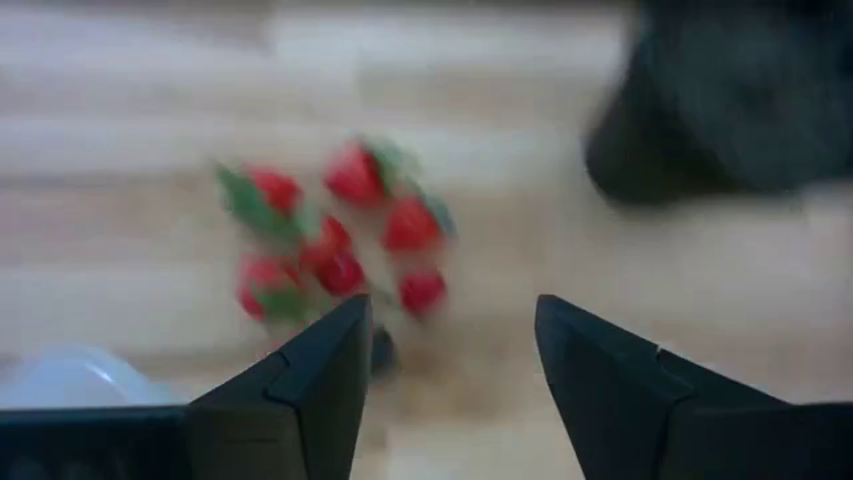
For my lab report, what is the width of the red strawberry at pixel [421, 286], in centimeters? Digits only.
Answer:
2.7
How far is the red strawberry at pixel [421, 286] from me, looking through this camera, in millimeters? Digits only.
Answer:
247
